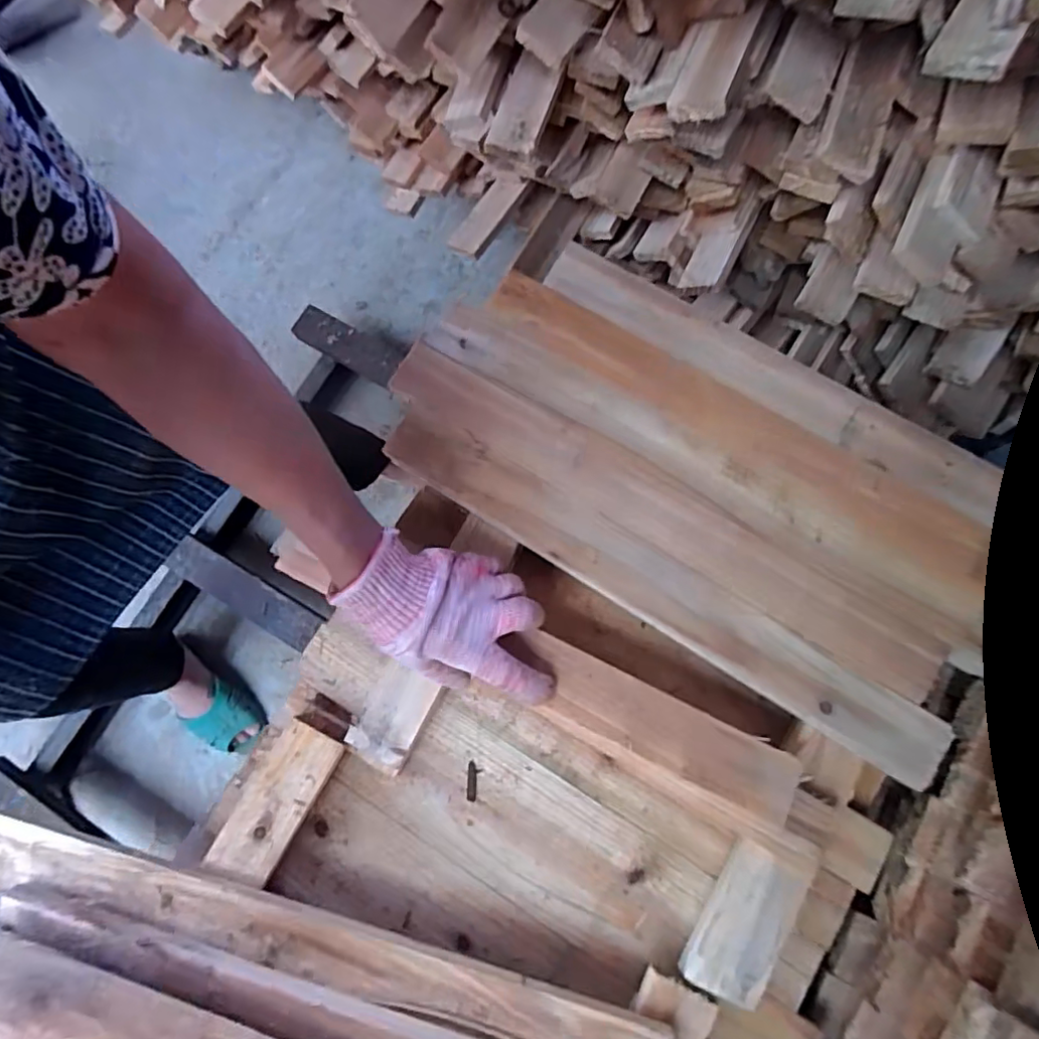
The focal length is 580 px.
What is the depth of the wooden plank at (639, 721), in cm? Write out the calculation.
Edge pixels: (512, 652), (795, 793)
True size ≈ 24.8 cm
Size in the image = √((795 − 512)² + (793 − 652)²) = 316 px
Depth = focal length × true size ÷ size in the image = 580 × 24.8 ÷ 316 = 45.5 cm
